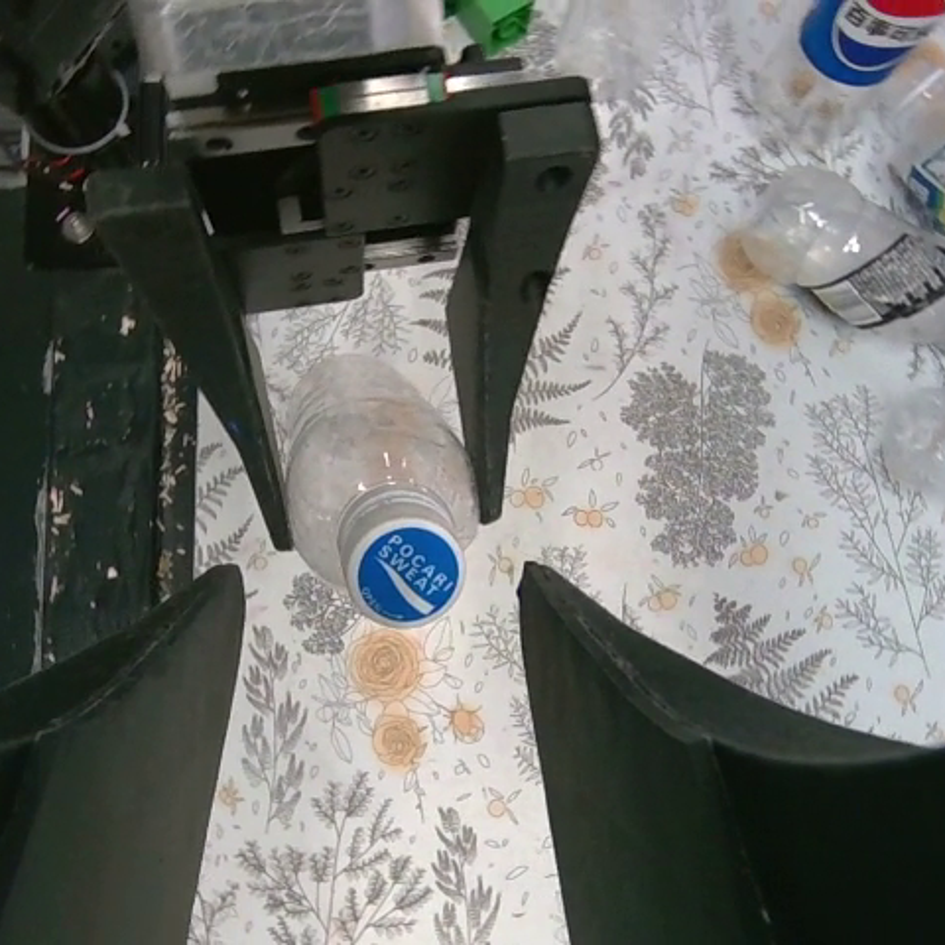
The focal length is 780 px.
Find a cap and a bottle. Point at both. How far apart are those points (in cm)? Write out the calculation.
Cap: pixel (402, 562), depth ≈ 18.6 cm
Bottle: pixel (380, 483), depth ≈ 21.4 cm
Offset in the image plane ≈ 2.0 cm
Depth offset = 21.4 − 18.6 = 2.8 cm
Total distance = √(offset in the image plane² + depth offset²) = √(2.0² + 2.8²) = 3.4 cm
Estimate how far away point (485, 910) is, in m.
0.411
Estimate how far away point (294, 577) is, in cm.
44.1
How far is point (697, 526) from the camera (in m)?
0.444
